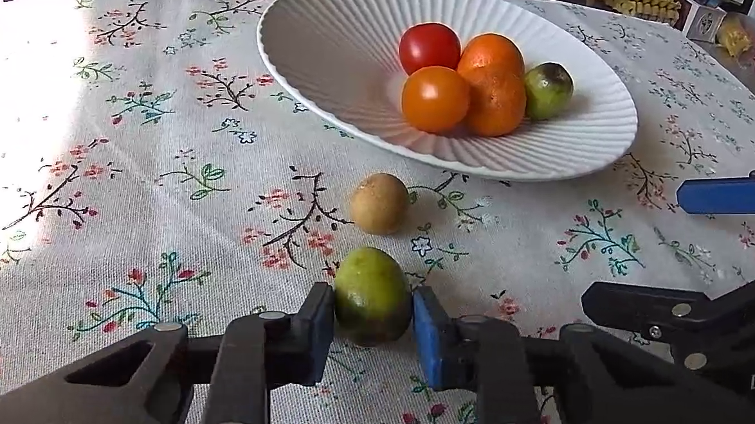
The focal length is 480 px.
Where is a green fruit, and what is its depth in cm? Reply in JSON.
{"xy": [372, 295], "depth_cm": 14.3}
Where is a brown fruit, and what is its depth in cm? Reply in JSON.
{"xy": [379, 203], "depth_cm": 18.4}
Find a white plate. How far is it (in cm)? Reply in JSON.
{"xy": [323, 49], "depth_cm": 25.5}
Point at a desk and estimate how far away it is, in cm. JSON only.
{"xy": [65, 145], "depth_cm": 20.6}
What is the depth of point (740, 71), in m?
1.423
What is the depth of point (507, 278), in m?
0.191
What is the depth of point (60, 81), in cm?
24.1
